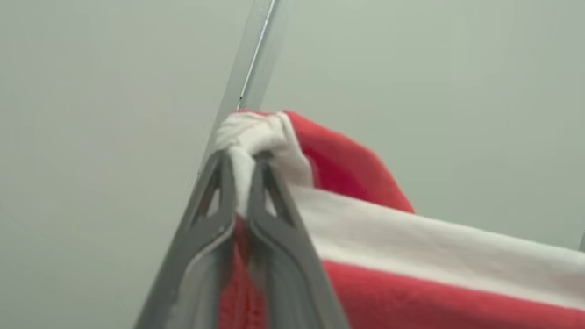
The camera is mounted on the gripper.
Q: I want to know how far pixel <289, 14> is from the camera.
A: 29.3 inches
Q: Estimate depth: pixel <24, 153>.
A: 22.2 inches
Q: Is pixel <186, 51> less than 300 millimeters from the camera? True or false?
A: False
